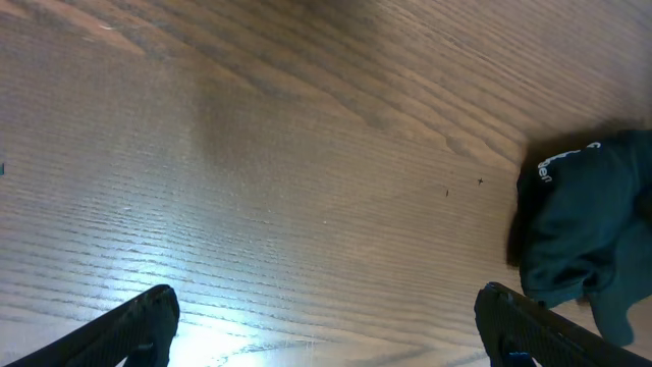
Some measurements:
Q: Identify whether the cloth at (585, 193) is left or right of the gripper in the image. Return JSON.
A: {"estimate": "right"}
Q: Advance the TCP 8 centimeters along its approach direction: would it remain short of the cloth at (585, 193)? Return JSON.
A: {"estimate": true}
